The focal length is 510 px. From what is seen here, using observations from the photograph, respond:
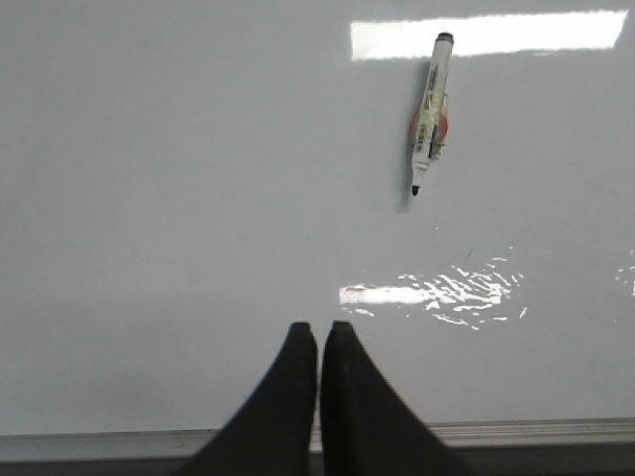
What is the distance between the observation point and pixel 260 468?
0.213 ft

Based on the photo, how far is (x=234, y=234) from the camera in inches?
16.01

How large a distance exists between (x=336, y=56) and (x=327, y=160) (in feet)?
0.298

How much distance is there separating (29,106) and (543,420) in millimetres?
471

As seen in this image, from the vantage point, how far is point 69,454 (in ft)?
1.247

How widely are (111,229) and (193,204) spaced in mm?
66

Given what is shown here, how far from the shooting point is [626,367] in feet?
1.321

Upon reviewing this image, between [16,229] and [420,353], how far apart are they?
1.069 ft

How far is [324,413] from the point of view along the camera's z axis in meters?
0.103

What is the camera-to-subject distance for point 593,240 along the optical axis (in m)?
0.414

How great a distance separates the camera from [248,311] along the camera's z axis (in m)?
0.398

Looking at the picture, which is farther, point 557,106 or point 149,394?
point 557,106

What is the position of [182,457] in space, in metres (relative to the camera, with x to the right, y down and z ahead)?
(-0.097, 0.158, 0.382)

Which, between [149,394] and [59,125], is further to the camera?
[59,125]

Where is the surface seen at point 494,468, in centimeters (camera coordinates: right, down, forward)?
(14.0, 18.1, 41.9)

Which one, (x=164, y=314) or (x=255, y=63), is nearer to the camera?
(x=164, y=314)

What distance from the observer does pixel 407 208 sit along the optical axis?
1.357 feet

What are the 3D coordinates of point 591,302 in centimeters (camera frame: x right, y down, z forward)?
(21.4, 5.0, 40.8)

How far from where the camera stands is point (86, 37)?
42.7cm

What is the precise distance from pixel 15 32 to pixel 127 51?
0.095 metres

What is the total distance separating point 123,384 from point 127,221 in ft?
0.400
